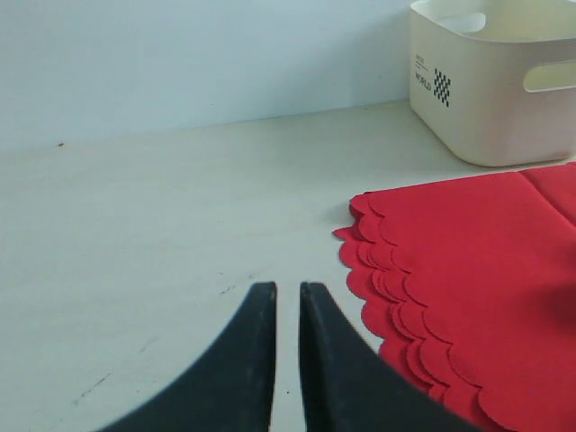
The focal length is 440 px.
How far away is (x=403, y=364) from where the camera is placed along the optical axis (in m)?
0.298

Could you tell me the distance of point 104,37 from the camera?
60.3 cm

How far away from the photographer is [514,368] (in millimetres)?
289

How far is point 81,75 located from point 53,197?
186 millimetres

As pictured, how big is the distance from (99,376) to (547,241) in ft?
1.234

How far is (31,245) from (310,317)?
46.3 centimetres

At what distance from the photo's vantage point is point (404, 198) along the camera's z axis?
0.454 metres

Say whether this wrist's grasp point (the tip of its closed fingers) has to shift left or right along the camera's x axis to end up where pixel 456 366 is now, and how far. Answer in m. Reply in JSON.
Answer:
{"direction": "right", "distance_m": 0.110}

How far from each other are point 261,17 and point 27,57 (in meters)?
0.321

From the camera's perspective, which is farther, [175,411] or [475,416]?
[475,416]

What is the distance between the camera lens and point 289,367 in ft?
1.024

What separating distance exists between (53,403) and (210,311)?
4.83 inches

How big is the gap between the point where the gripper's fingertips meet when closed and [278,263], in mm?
288

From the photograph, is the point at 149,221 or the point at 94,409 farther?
the point at 149,221

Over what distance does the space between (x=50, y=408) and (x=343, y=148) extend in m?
0.424

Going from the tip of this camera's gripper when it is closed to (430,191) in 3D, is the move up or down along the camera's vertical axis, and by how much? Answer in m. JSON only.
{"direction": "up", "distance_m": 0.037}

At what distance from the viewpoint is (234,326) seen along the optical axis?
0.298 ft

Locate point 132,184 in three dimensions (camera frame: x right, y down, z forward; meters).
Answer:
(-0.194, -0.015, 0.562)

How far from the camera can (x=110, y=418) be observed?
11.64 inches

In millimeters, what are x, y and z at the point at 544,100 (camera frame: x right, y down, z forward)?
(270, -100, 470)

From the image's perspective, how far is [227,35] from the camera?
62.2cm

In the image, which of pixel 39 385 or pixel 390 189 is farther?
pixel 390 189

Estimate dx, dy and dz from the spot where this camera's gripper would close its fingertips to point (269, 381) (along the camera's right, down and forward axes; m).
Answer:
(-0.006, 0.013, -0.011)

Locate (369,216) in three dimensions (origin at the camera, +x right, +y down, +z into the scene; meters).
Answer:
(0.082, 0.020, 0.436)

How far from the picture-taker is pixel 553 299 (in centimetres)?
33.3

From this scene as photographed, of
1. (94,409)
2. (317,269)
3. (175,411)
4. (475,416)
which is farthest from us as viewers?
(317,269)

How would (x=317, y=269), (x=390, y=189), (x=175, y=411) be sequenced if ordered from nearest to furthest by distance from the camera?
(x=175, y=411) < (x=317, y=269) < (x=390, y=189)
